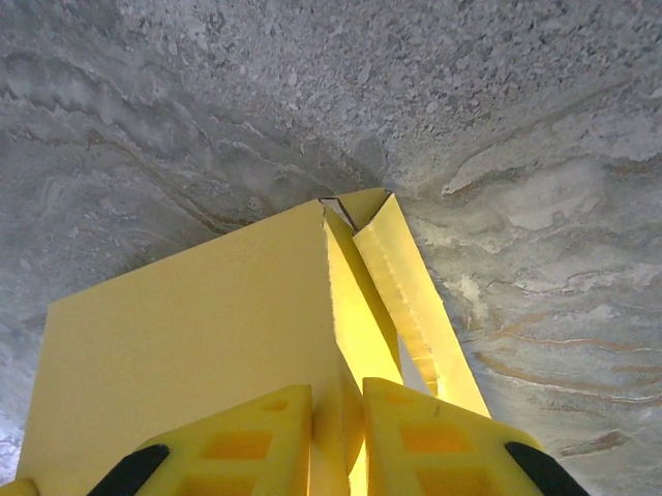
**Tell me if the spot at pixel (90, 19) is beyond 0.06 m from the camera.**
Yep

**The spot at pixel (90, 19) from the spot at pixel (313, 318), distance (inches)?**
Approximately 5.3 in

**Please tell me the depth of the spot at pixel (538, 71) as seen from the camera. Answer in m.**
Approximately 0.092 m

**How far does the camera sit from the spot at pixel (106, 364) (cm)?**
Approximately 15.5 cm

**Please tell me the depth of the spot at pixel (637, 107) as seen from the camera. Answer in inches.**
Approximately 3.5 in

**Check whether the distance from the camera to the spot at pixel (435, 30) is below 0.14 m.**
Yep

